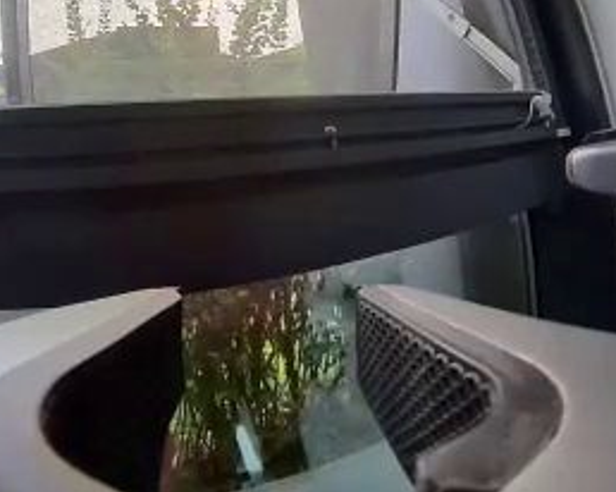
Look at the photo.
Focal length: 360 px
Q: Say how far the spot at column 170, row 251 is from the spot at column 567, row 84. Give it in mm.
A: Around 492 millimeters
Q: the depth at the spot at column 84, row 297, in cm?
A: Around 23.4 centimeters
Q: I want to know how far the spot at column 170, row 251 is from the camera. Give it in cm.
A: Around 24.8 centimeters
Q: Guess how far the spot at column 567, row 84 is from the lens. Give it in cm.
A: Around 38.4 centimeters
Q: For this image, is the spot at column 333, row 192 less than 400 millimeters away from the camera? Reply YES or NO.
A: YES
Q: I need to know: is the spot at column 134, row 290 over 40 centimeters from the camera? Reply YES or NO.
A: NO
